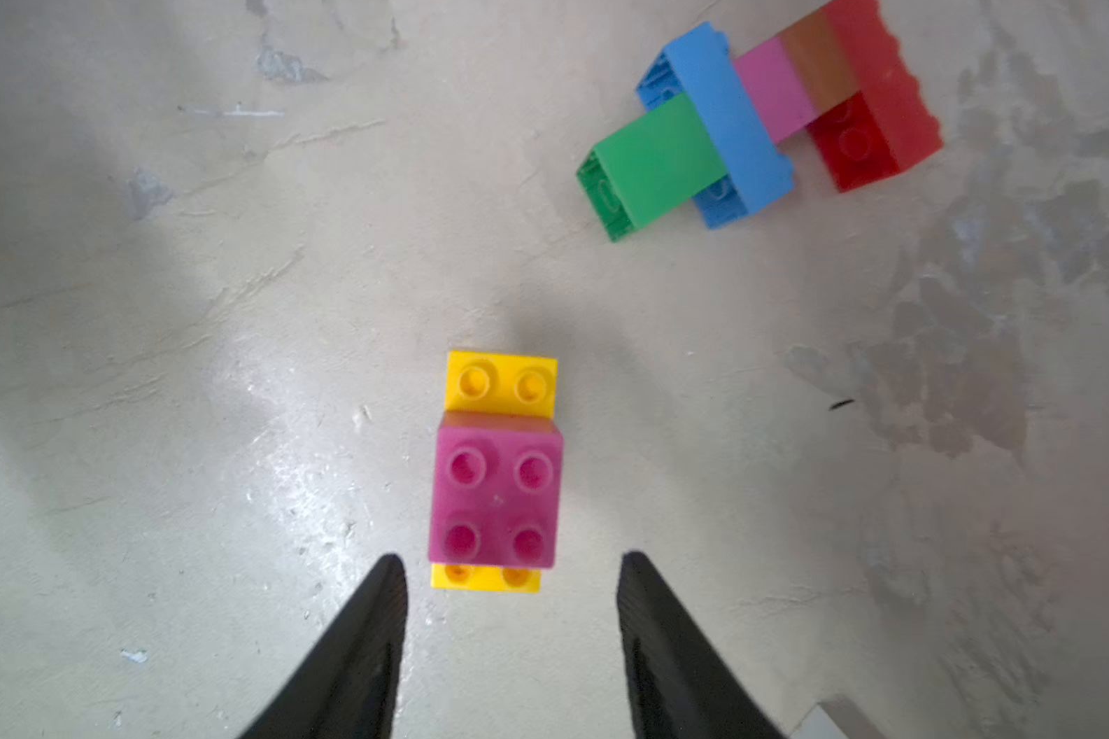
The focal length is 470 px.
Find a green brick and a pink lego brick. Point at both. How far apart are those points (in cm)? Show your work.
Green brick: pixel (657, 160), depth ≈ 16.7 cm
Pink lego brick: pixel (499, 455), depth ≈ 12.8 cm
Difference in the image plane ≈ 10.2 cm
Depth difference = 16.7 − 12.8 = 3.9 cm
Total distance = √(difference in the image plane² + depth difference²) = √(10.2² + 3.9²) = 10.9 cm
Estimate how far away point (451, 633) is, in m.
0.196
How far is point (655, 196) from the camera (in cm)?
16.7
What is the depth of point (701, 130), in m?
0.168
